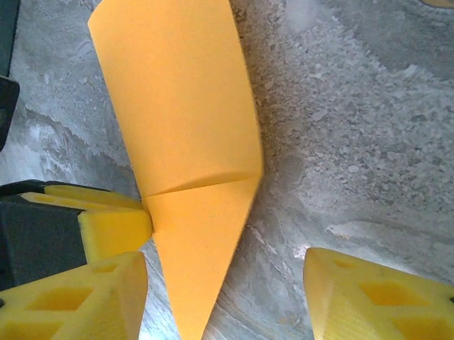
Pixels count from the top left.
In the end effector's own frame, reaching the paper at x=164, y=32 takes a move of twenty-six millimetres to the left, fifty-seven millimetres up and seventy-nine millimetres forward.
